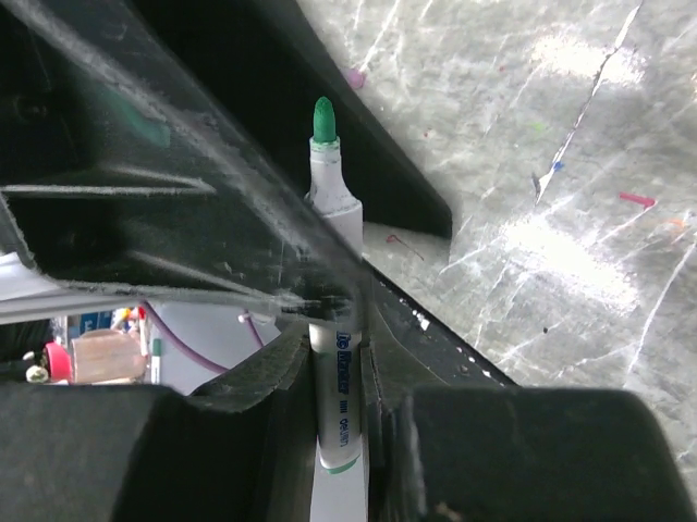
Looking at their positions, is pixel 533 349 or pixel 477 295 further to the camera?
pixel 477 295

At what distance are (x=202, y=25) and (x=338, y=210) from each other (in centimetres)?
7.6

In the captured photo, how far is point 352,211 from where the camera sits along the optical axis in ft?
0.290

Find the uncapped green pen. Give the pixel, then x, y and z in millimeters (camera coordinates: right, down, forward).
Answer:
(332, 212), at (-5, -9, 87)

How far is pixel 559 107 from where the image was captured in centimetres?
24.2

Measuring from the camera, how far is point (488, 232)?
0.915 feet

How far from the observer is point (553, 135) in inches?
9.65

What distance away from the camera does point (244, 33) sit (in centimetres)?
11.8

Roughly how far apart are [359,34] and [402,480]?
0.377 m

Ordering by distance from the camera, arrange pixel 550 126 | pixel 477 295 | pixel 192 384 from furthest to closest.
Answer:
pixel 192 384 → pixel 477 295 → pixel 550 126

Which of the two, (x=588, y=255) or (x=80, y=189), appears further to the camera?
(x=588, y=255)

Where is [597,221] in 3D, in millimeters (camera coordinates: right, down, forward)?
(131, -20, 231)

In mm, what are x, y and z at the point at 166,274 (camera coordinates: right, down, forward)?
(-41, 3, 92)

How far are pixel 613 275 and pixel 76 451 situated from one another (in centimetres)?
25.1

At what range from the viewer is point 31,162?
88mm

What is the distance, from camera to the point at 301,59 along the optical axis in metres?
0.115

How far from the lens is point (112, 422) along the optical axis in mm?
33

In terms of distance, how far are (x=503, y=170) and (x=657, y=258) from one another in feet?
0.323
